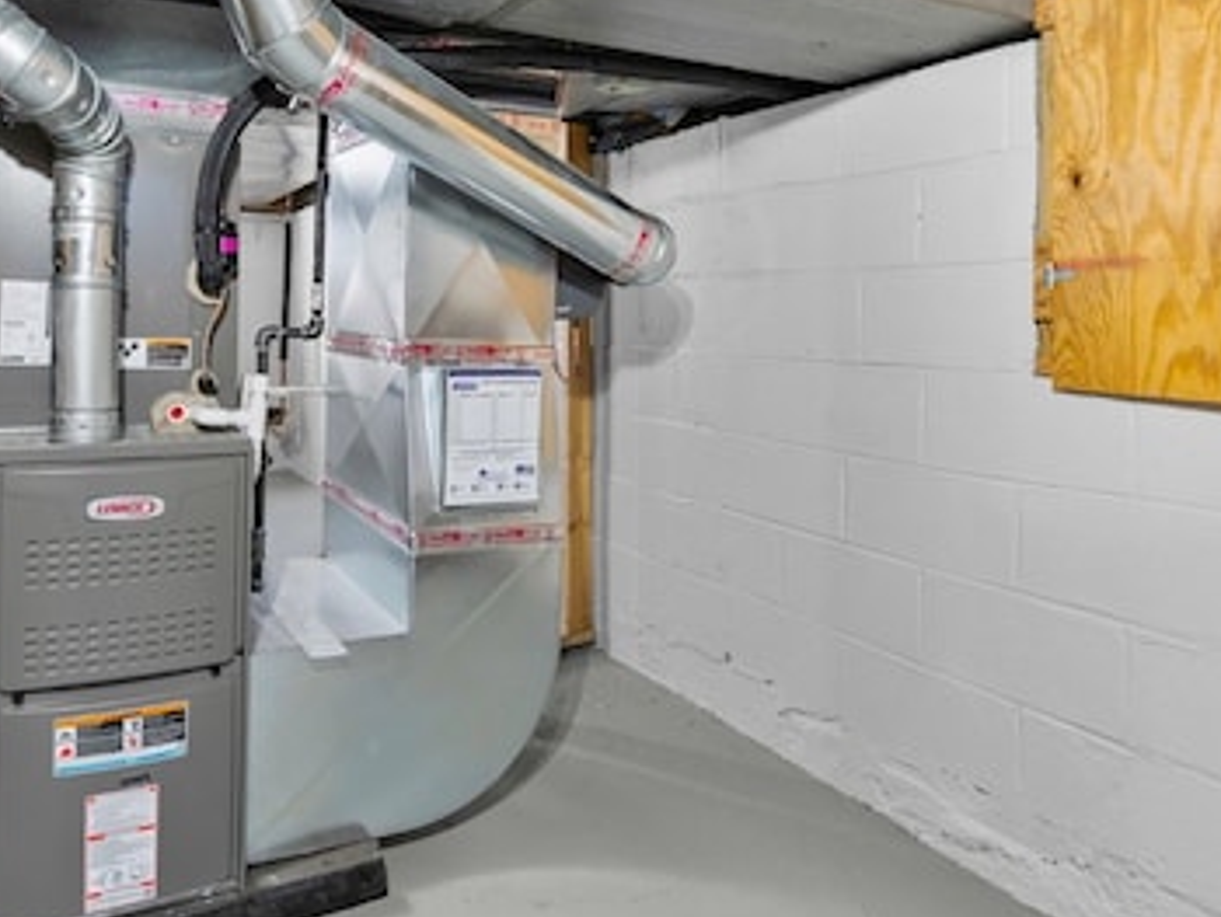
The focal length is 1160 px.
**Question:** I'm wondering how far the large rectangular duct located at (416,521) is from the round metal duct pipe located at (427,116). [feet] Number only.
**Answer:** 2.3

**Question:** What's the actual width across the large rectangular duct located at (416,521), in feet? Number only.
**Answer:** 1.4

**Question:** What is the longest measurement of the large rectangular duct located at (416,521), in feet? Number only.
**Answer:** 3.9

